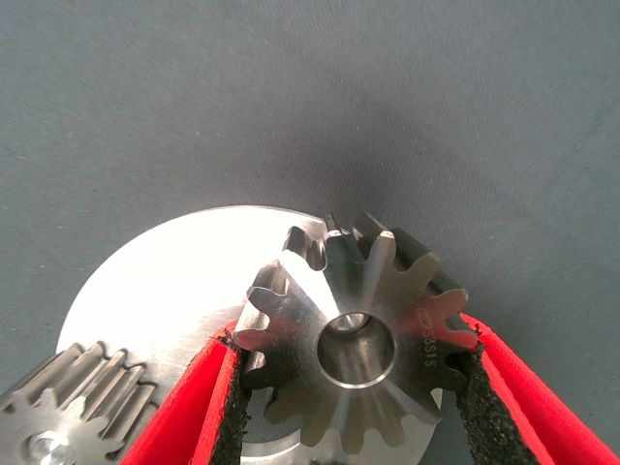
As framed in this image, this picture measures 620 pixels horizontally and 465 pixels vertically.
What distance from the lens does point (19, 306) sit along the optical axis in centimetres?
12.7

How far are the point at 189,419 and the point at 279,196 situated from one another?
0.240 ft

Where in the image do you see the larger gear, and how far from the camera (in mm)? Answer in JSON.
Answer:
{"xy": [354, 325], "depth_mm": 84}

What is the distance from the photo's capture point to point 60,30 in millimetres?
108

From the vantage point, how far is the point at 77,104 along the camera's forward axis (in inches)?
4.45

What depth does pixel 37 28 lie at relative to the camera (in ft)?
0.355

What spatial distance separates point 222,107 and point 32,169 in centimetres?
6.4

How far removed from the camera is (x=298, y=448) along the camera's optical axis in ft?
0.451

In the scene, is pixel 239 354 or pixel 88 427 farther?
pixel 88 427

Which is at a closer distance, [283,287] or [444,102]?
[283,287]

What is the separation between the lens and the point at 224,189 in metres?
0.121

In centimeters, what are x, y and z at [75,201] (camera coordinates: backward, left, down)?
(-12.0, 7.8, -0.8)

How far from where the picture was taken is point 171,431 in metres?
0.061

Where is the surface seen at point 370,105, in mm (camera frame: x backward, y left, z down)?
(-118, -17, -39)

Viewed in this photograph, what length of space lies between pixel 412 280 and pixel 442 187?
6.3cm

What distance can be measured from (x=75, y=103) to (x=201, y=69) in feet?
0.133

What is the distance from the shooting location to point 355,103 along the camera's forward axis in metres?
0.117
